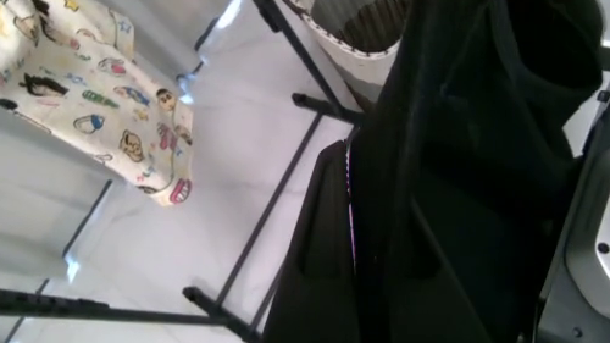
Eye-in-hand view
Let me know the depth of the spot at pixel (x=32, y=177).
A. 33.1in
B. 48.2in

B.

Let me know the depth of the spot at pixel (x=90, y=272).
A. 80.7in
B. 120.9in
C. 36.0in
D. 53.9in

D.

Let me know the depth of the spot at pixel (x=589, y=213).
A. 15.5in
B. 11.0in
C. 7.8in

B.

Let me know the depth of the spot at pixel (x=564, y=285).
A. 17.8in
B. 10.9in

B.

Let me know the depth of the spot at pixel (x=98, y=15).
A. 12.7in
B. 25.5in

B.

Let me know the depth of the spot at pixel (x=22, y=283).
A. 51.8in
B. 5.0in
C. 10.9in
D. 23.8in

A.

